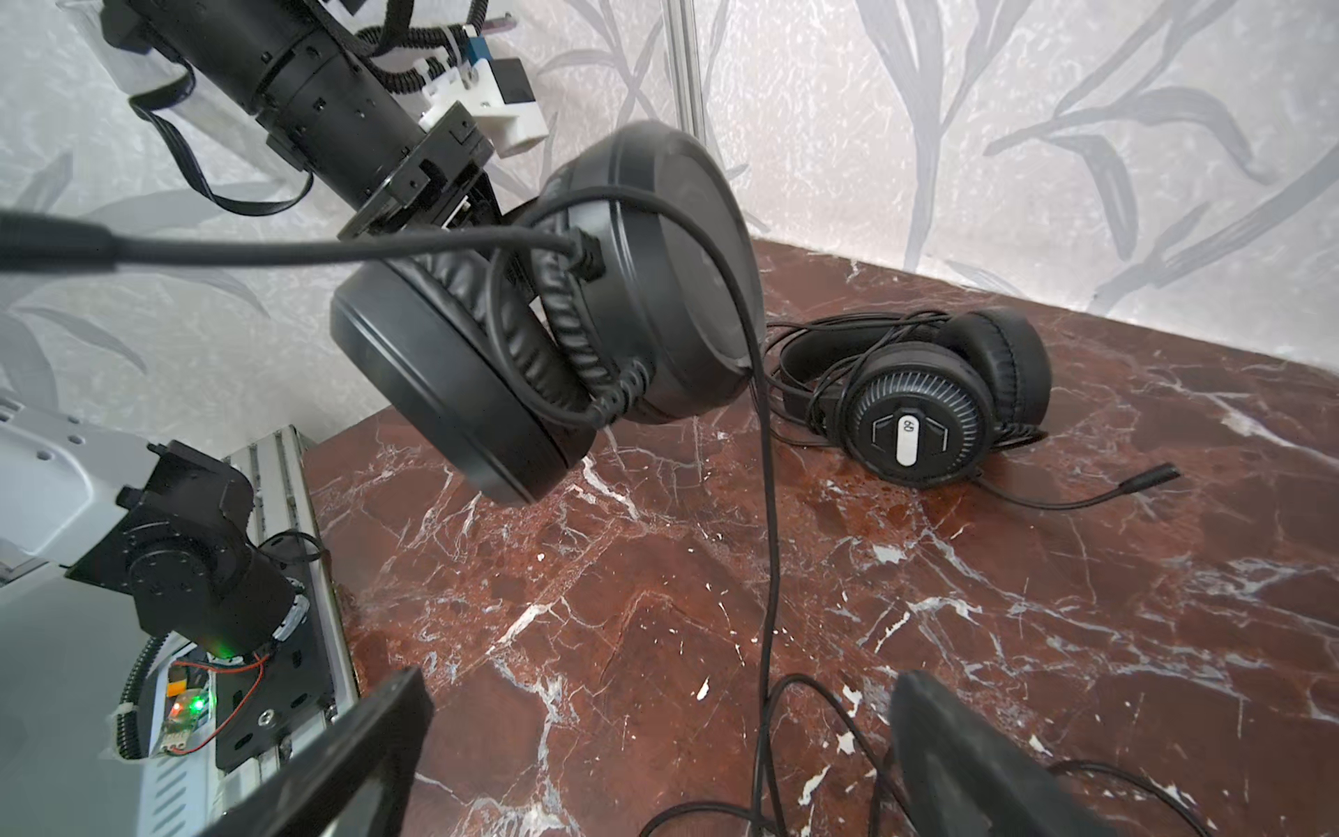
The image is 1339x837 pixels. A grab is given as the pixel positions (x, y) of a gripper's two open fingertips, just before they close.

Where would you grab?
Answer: [[1120, 471], [1123, 533]]

